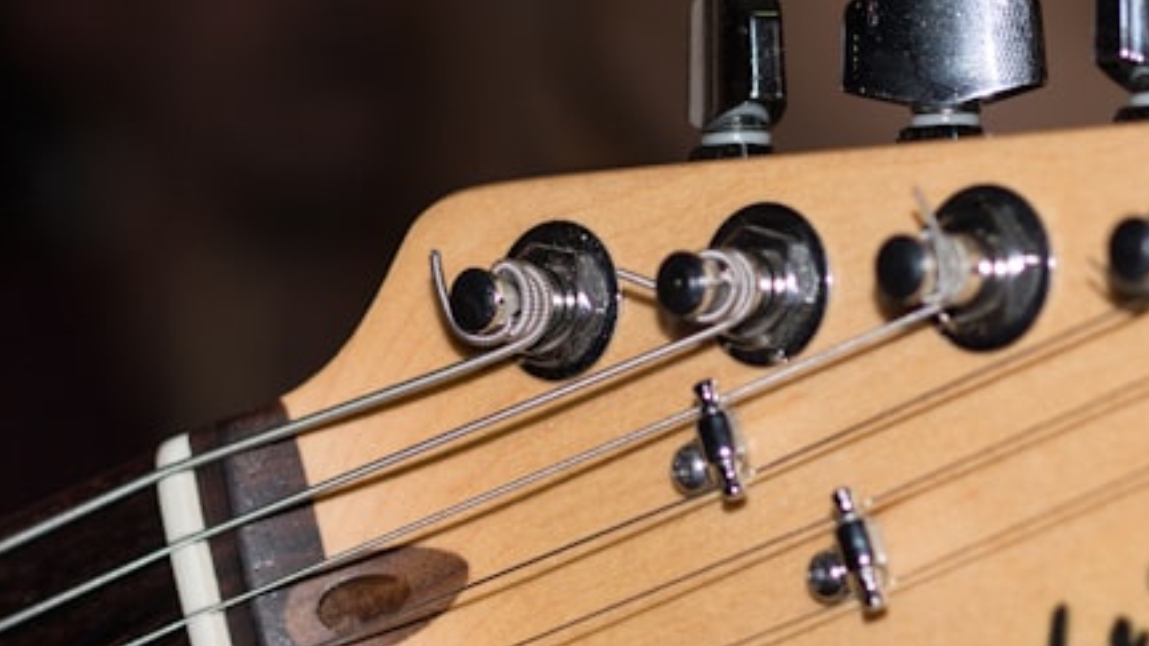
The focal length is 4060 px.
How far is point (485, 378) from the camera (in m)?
0.45
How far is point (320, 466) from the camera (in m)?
0.46
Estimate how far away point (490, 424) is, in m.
0.44
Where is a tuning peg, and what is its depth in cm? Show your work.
Position in the image: (942, 46)
Opposite edges: (847, 51), (1038, 43)
Apparent size = √((1038 − 847)² + (51 − 43)²) = 191 px
Real size ≈ 2.0 cm
Distance from the camera = focal length × real size ÷ apparent size = 4060 × 2.0 ÷ 191 = 42.5 cm
